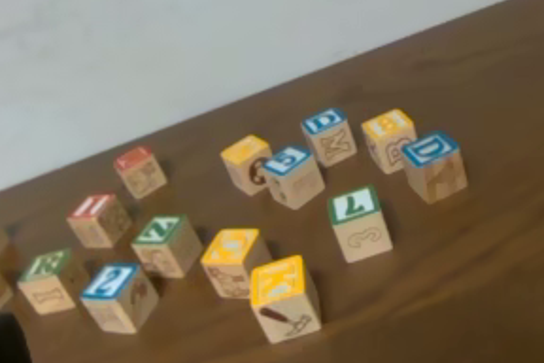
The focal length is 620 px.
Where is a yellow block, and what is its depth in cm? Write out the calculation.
Position in the image: (276, 276)
Opposite edges: (252, 288), (303, 273)
Size in pixels = sqrt((303 - 252)^2 + (288 - 273)^2) = 53 px
Actual size ≈ 2.9 cm
Depth = focal length * actual size / size in pixels = 620 * 2.9 / 53 = 33.9 cm
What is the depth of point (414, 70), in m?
0.565
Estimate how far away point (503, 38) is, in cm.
56.6
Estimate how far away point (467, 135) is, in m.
0.450
